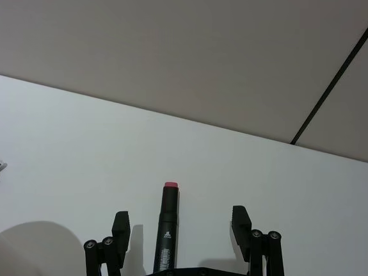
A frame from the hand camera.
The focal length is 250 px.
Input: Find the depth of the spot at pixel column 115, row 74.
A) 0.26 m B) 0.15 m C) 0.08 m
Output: A)
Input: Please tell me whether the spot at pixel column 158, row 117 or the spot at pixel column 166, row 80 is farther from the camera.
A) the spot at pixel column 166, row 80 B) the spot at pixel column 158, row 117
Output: B)
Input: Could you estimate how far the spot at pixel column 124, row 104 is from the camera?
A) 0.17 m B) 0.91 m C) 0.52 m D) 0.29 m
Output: D)
